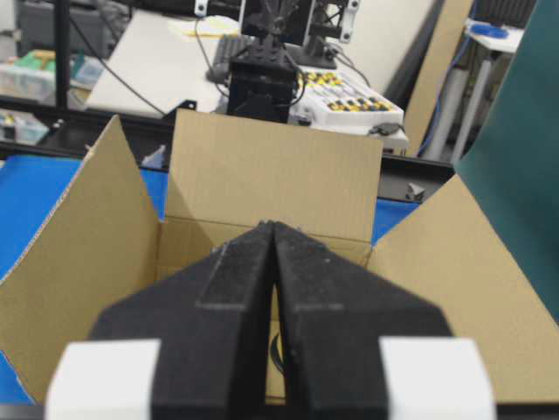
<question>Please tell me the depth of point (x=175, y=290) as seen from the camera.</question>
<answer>105 millimeters</answer>
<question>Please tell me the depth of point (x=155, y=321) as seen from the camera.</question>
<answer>92 millimeters</answer>
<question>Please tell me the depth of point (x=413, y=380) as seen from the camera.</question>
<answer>78 millimeters</answer>
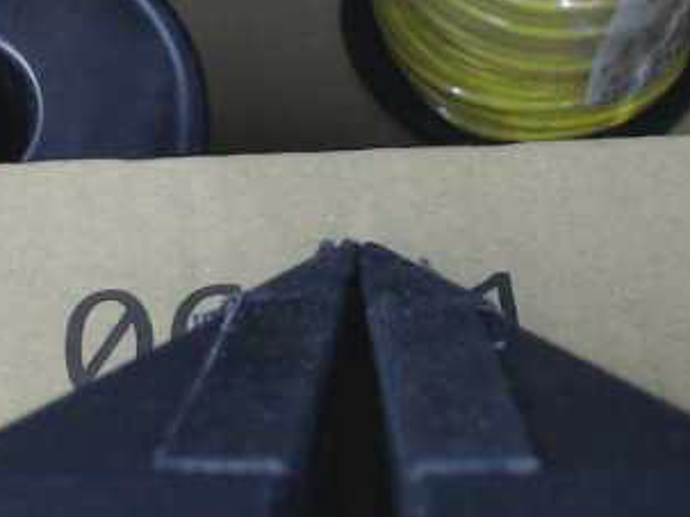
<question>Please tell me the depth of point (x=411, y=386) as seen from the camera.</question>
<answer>117 millimeters</answer>
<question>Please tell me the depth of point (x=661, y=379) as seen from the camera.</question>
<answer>172 millimeters</answer>
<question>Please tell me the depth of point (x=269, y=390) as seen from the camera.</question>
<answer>117 millimeters</answer>
